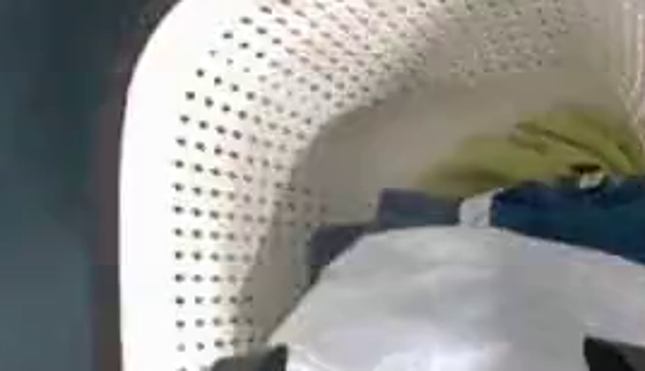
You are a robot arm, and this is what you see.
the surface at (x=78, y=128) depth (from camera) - 733 mm
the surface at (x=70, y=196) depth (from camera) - 722 mm
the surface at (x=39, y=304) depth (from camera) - 723 mm
